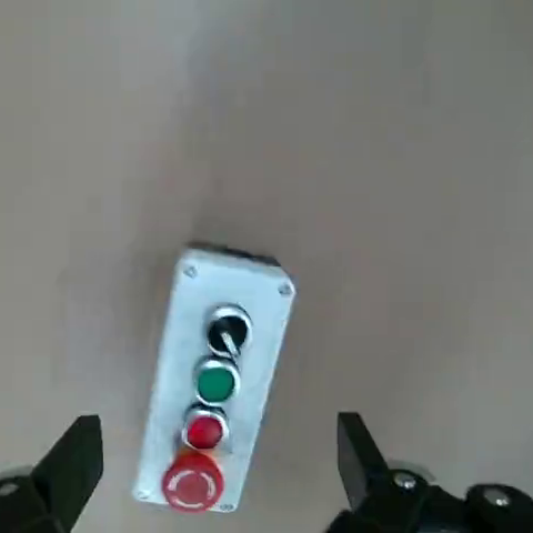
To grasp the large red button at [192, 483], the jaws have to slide left.
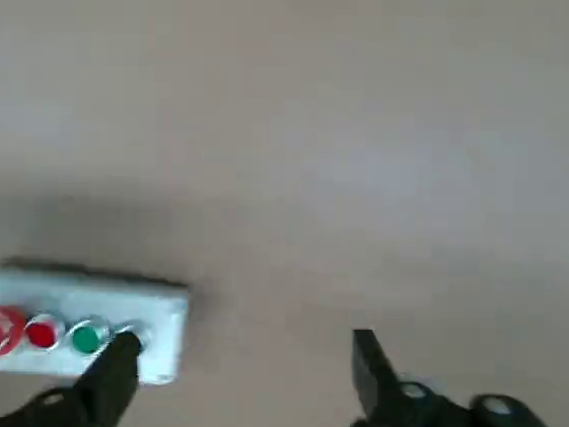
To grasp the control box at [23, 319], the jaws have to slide left.
